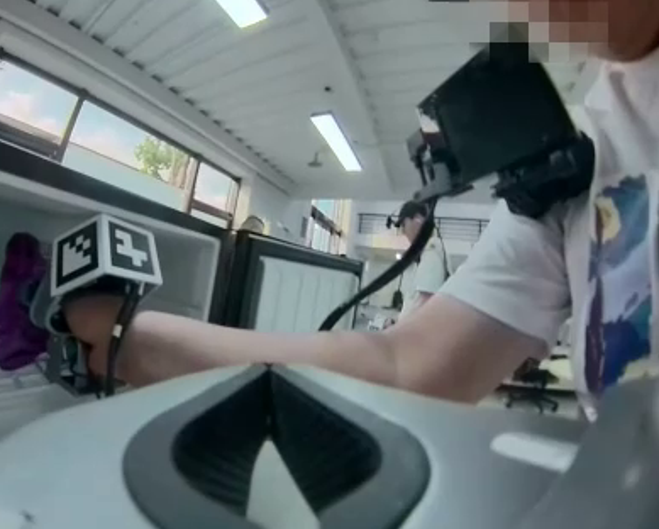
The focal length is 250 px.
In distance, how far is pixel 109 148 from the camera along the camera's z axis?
1.872 m

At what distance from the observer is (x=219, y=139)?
291.8cm

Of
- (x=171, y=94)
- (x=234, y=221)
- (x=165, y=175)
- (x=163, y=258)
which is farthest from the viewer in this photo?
(x=234, y=221)

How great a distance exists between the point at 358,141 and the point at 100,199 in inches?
128.49

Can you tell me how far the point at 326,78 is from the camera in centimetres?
197.3

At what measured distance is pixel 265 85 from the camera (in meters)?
2.066

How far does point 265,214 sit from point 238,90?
219.8 centimetres

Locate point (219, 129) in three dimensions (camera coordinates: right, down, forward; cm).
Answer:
(-138.7, -179.8, 285.6)

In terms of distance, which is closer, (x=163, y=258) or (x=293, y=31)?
(x=163, y=258)

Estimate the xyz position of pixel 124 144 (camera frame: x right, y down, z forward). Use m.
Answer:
(-2.213, -1.343, 2.034)

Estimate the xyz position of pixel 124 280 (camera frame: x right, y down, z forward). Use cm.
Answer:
(-18.2, 1.8, 18.1)

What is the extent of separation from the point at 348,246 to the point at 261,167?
197.8cm

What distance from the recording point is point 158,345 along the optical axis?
0.582 feet

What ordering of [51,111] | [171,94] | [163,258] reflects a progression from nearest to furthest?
[163,258] < [51,111] < [171,94]

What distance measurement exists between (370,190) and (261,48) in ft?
9.248

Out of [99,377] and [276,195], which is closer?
[99,377]

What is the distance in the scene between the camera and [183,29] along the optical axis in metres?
1.276

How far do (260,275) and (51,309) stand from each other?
270mm

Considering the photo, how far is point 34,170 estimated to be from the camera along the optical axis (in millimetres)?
96

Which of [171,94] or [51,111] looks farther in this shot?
[171,94]

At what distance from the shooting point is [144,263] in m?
0.201

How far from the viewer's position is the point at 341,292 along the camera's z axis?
1.960 feet

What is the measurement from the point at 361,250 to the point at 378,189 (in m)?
1.063
